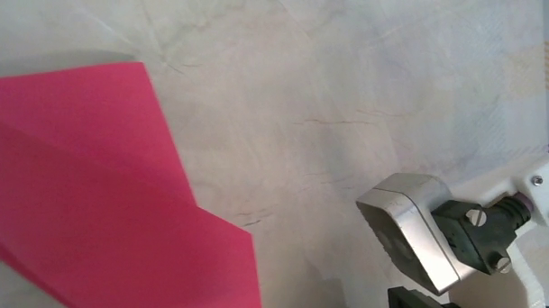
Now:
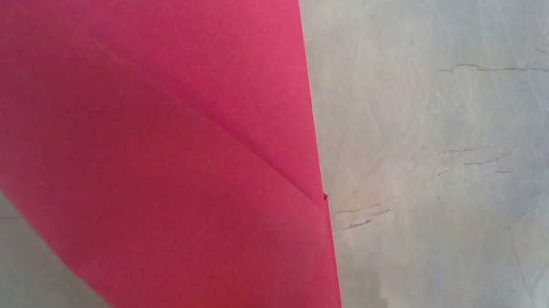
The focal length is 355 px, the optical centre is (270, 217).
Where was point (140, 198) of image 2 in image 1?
[104, 205]
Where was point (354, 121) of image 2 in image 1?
[241, 155]
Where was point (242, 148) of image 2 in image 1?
[169, 173]
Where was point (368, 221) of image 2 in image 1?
[258, 220]
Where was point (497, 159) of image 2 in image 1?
[343, 180]
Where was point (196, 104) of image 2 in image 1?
[138, 147]
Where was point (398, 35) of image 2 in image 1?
[263, 103]
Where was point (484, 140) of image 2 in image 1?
[332, 167]
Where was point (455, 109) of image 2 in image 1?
[308, 147]
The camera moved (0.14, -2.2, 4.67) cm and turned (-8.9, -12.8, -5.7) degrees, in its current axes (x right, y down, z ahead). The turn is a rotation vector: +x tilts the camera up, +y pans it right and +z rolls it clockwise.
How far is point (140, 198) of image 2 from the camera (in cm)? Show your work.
Same point in image 1: (104, 205)
Lens distortion: small
Without the rotation = (104, 205) rotated by (8.9, 12.8, 5.7) degrees = (195, 140)
Shift in y = 140 − 198 = -58 px
Pixels from centre = 140 − 217 = -77 px
Depth = (focal length × move down − pixels from centre × move ahead) / shift = (355 × (-2.2) − (-77) × 4.67) / (-58) = (-781 − (-359.59)) / (-58) = -421.41 / (-58) = 7.3 cm
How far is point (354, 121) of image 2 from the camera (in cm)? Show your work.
Same point in image 1: (241, 155)
Lens distortion: small
Without the rotation = (241, 155) rotated by (8.9, 12.8, 5.7) degrees = (331, 96)
Shift in y = 96 − 121 = -25 px
Pixels from centre = 96 − 217 = -121 px
Depth = (focal length × move down − pixels from centre × move ahead) / shift = (355 × (-2.2) − (-121) × 4.67) / (-25) = (-781 − (-565.07)) / (-25) = -215.93 / (-25) = 8.6 cm
